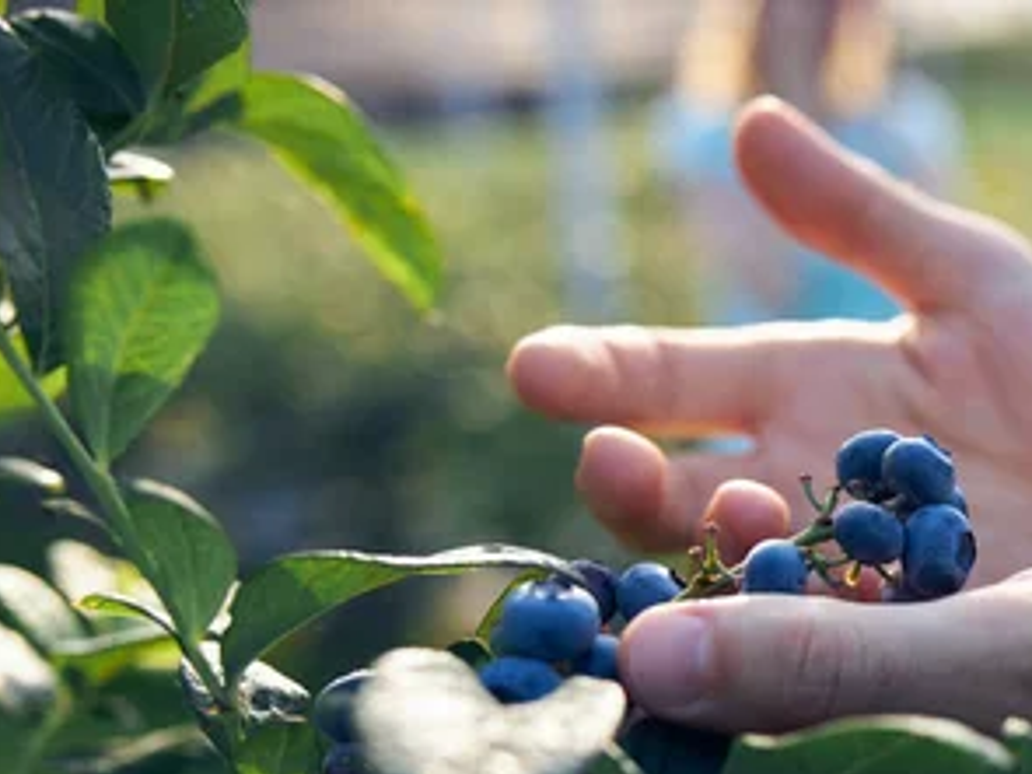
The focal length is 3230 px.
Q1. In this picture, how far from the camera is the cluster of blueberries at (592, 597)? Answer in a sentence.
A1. The distance between the lens and the cluster of blueberries at (592, 597) is 435 mm.

